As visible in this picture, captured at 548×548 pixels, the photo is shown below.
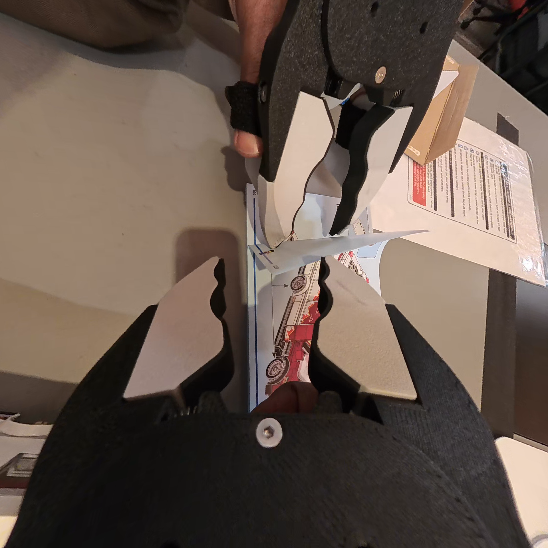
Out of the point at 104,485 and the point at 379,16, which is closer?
the point at 104,485

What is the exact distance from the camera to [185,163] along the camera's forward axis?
0.19m

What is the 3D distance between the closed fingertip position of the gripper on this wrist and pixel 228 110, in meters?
0.16

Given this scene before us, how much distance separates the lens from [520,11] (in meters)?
1.99

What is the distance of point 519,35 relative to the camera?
4.812 feet

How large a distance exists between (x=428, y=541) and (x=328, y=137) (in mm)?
141

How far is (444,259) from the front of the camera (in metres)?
0.26

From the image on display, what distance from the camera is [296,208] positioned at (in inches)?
5.60

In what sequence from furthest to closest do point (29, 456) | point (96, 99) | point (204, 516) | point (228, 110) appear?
point (228, 110)
point (96, 99)
point (29, 456)
point (204, 516)

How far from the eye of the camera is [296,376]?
0.17 meters

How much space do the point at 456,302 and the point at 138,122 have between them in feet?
1.14

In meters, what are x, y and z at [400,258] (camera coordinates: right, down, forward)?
(0.130, -0.016, 0.237)

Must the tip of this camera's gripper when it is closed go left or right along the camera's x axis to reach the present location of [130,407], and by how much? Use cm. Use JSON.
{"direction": "left", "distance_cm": 3.6}

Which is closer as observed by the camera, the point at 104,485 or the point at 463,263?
the point at 104,485

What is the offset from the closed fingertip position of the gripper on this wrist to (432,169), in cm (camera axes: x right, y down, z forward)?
(19.5, -12.0, 13.7)

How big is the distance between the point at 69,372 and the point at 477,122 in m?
0.54

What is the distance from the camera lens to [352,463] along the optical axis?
0.149 feet

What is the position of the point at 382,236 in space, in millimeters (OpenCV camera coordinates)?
(85, -30, 181)

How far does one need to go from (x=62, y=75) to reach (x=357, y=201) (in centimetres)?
24.0

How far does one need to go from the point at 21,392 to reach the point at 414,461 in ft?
0.64

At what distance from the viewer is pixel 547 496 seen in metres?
0.23

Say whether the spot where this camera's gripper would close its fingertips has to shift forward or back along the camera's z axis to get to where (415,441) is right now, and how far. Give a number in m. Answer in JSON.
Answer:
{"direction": "back", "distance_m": 0.093}

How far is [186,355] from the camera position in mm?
71

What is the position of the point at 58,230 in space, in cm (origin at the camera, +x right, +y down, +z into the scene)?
(-14.3, -2.9, 15.3)

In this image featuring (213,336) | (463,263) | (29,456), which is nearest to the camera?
(213,336)

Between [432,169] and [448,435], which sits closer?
[448,435]

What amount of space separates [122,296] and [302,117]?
154 millimetres
